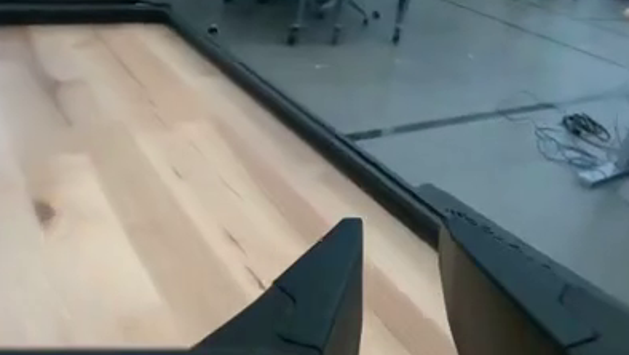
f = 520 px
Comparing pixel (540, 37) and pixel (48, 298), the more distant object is pixel (540, 37).
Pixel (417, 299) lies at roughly thirty-three centimetres from the camera.
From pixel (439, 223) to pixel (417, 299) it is seven centimetres.
